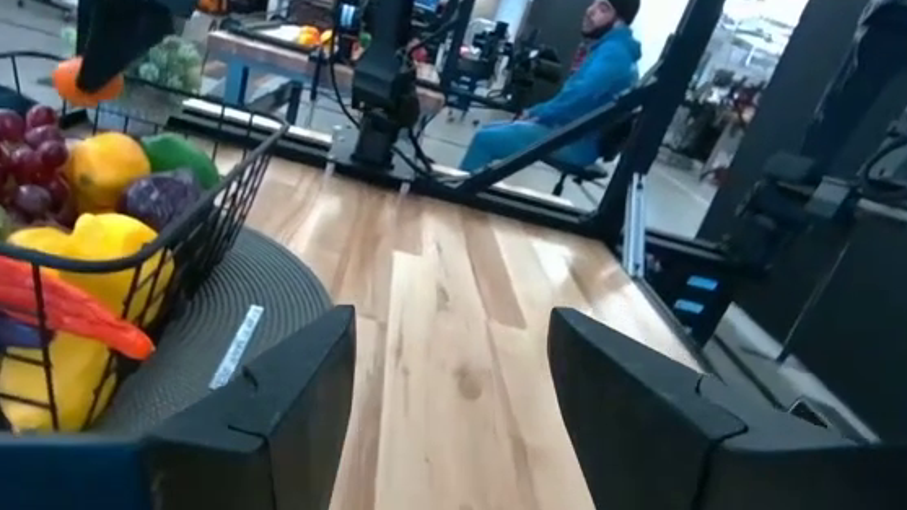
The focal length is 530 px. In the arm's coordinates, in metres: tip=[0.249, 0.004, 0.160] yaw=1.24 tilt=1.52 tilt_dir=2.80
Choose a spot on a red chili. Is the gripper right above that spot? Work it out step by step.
Red chili: at (2, 289)
Where the gripper would land: below the image
Error right in the image ≈ -0.157 m
Error up in the image ≈ 0.088 m
Image right, in the arm's axes = (cos(yaw), sin(yaw)) = (cos(1.24), sin(1.24)) = (0.325, 0.946)
Image up, in the arm's axes = (-sin(yaw), cos(yaw)) = (-0.946, 0.325)
Move = error right * image right + error up * image up = -0.157 * (0.325, 0.946) + 0.088 * (-0.946, 0.325) = (-0.134, -0.120) m
Target = tip + move = (0.249, 0.004) + (-0.134, -0.120) = (0.115, -0.116) m
Length of the move = sqrt((-0.134)^2 + (-0.120)^2) = 0.180 m
Lined up (within 0.02 m)? 0.180 >= 0.02, so no
